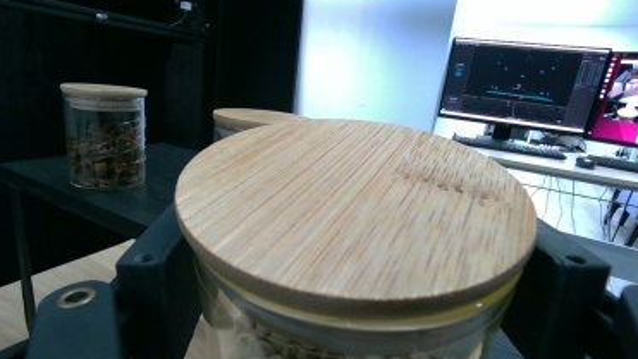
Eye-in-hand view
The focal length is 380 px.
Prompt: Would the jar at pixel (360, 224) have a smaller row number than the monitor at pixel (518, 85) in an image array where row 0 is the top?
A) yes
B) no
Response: B

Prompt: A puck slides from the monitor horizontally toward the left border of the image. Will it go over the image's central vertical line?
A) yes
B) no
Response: A

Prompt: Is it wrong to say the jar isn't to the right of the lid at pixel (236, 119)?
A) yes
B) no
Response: A

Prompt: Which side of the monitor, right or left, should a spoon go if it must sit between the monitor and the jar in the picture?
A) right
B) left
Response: B

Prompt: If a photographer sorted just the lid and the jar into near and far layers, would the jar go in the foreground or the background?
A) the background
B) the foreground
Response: B

